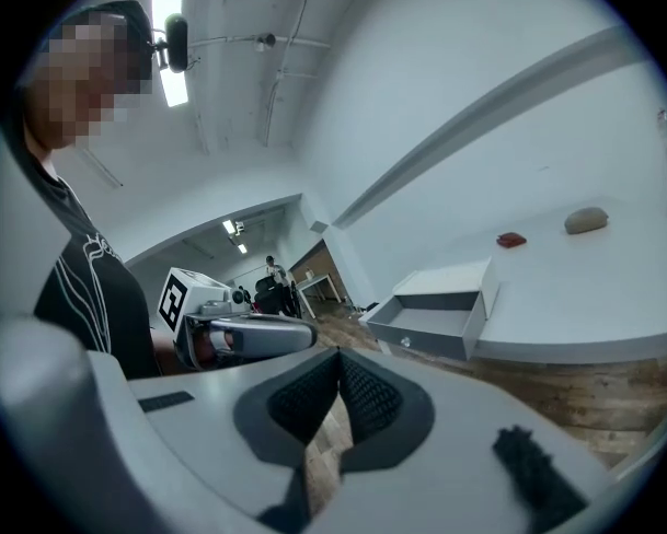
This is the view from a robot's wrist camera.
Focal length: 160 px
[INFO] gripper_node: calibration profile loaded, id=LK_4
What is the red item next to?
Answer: The red item is next to a rounded, grey-brown object on the white surface.
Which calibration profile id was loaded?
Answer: LK_4
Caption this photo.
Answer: Robot gripper view of a bright white workspace
Estimate the camera's range to pixel column 422, row 125. Use a full sentence.
Answer: In camera coordinates, pixel column 422, row 125 has a depth of 2.6 ft.
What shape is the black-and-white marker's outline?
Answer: The marker's outline is square.
Tell me the distance from the camera to pixel column 351, row 178. Use a full sentence.
Answer: From the viewpoint of this photo, pixel column 351, row 178 is 5.2 ft away.
How far does the drawer @ column 427, row 323 lie from the point of view of this shot? Use a full sentence.
Answer: Relative to the camera, the drawer @ column 427, row 323 sits at a depth of 1.1 ft.
